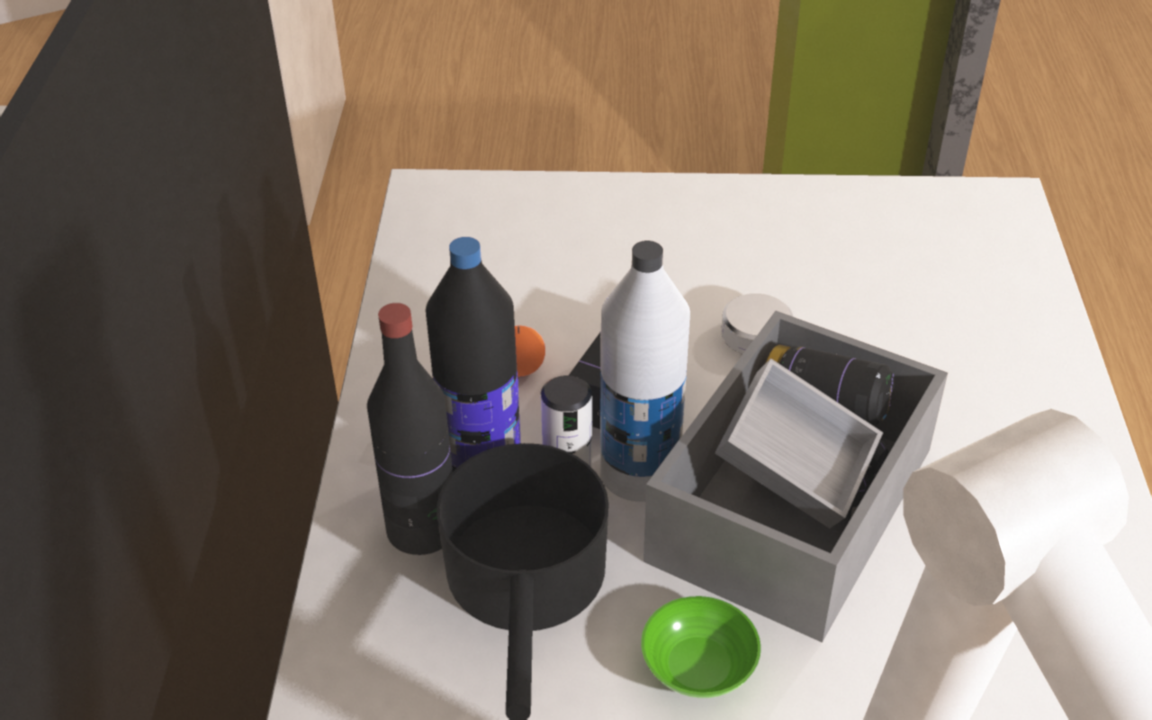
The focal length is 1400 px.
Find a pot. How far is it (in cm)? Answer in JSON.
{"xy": [527, 531], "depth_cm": 147.8}
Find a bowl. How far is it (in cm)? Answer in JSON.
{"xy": [700, 646], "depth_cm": 136.9}
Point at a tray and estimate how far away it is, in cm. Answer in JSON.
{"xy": [799, 444], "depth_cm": 141.6}
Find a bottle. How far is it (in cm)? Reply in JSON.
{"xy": [474, 354], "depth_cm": 137.5}
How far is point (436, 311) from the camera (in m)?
1.369
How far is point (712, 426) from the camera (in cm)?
146.1
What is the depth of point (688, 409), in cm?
161.5
